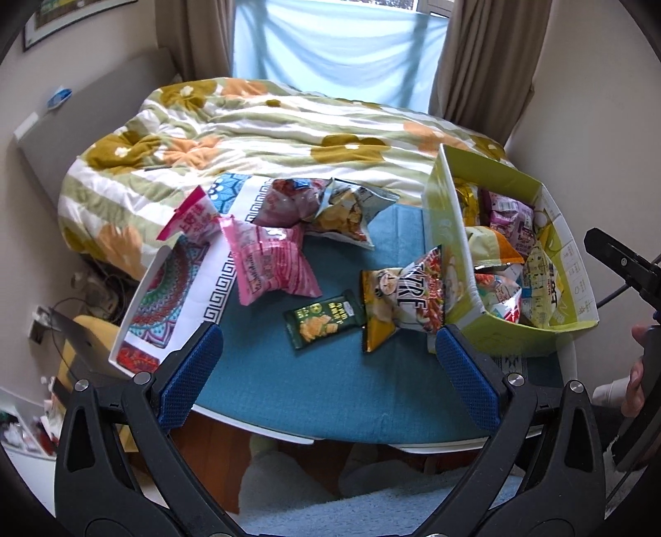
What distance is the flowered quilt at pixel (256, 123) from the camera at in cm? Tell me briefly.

Looks like 91.2cm.

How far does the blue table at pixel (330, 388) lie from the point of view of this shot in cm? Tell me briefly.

It's roughly 27.1cm from the lens.

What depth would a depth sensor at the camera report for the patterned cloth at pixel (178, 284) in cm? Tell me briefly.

33.2cm from the camera.

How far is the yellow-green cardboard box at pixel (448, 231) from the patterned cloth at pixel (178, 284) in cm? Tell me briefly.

The distance is about 38.4cm.

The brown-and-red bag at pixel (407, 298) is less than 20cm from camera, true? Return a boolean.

false

